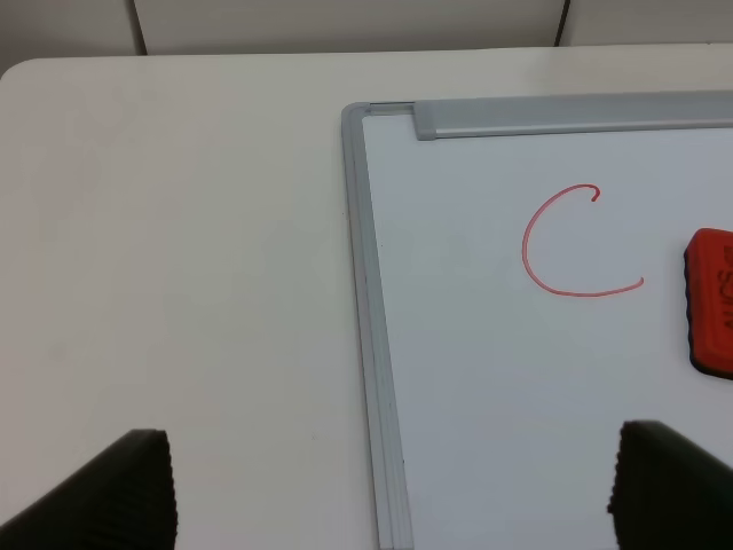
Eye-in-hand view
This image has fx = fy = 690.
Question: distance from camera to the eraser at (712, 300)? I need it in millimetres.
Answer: The depth is 441 mm.

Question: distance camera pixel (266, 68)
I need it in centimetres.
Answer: Somewhere near 62.7 cm.

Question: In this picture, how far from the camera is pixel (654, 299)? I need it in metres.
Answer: It's about 0.466 m away.

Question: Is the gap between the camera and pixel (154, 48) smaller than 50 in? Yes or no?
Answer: yes

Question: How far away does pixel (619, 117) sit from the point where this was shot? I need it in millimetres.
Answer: I'd estimate 584 mm.

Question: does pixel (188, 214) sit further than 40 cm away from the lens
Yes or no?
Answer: yes

